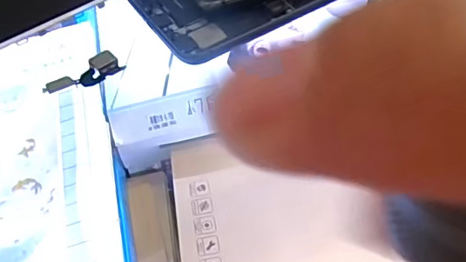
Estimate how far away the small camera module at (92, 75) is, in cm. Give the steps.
Endpoints: (48, 93), (115, 56)
Real size ≈ 3.5 cm
Apparent size = sqrt((115 - 48)^2 + (93 - 56)^2) = 77 px
Focal length ≈ 490 px
Depth = focal length * real size / apparent size = 490 * 3.5 / 77 = 22.3 cm
